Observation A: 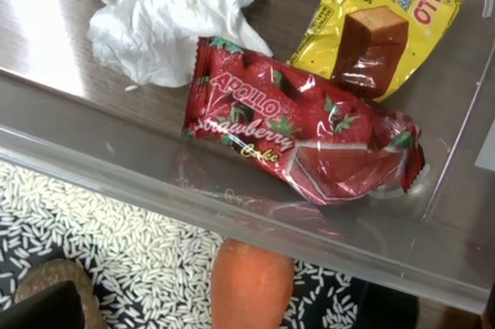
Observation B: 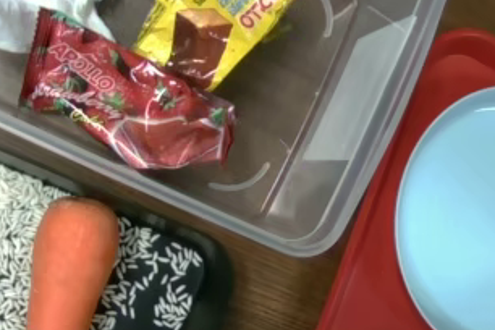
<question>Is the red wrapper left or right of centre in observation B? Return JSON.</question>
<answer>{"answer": "left"}</answer>
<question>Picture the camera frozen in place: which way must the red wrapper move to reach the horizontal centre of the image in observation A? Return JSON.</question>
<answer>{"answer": "left"}</answer>
